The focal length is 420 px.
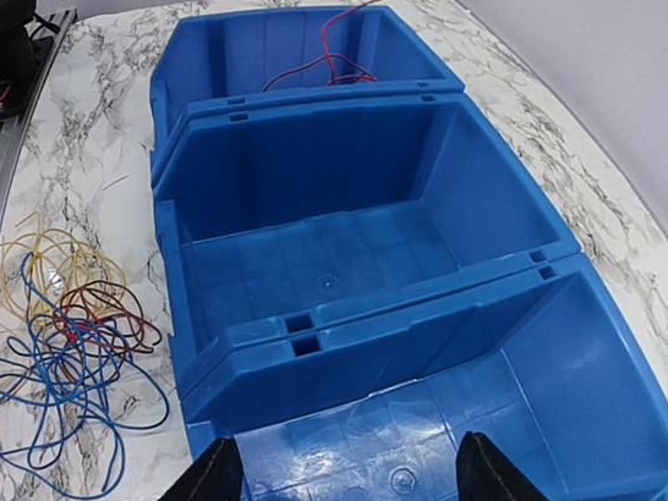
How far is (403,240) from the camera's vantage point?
347 mm

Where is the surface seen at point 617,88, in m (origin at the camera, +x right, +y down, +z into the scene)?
(0.383, -0.220, 0.454)

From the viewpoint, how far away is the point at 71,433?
0.752 feet

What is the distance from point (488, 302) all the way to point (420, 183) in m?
0.18

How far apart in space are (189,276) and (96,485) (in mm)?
156

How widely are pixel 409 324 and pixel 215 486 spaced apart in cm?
12.0

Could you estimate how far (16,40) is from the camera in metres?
0.39

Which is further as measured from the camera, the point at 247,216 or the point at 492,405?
the point at 247,216

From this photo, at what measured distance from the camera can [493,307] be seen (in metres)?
0.20

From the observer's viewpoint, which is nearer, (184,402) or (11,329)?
(184,402)

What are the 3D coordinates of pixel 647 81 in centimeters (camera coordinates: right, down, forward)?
(39.9, -21.6, 40.4)

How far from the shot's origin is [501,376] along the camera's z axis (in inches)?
11.21

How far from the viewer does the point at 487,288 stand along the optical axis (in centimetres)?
19.8

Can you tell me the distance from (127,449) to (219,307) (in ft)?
0.40

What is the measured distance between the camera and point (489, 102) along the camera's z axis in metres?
0.49

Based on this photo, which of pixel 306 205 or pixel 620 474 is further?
pixel 306 205

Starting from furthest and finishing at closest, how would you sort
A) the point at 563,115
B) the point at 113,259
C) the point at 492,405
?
the point at 563,115, the point at 113,259, the point at 492,405

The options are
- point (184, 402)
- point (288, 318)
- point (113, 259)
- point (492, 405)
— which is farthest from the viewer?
point (113, 259)

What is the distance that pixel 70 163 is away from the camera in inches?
14.25

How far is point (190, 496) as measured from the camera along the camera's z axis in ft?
0.22

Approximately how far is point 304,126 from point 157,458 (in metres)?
0.24

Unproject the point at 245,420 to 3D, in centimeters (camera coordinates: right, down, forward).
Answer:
(-5.1, 9.7, 22.3)

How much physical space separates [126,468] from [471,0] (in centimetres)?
89.0
